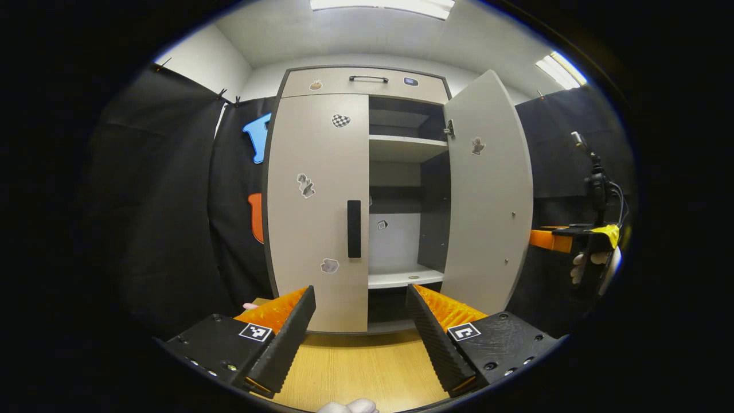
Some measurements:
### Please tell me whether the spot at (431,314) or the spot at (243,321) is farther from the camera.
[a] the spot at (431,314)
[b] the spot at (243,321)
[a] the spot at (431,314)

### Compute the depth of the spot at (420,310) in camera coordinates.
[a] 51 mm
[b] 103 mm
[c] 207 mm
[b] 103 mm

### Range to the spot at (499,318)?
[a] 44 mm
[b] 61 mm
[b] 61 mm

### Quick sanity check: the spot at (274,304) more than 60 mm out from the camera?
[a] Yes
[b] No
[a] Yes

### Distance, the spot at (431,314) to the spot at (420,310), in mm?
15 mm

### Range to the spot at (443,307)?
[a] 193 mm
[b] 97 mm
[b] 97 mm

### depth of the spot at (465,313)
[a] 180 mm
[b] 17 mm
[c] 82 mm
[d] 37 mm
[c] 82 mm

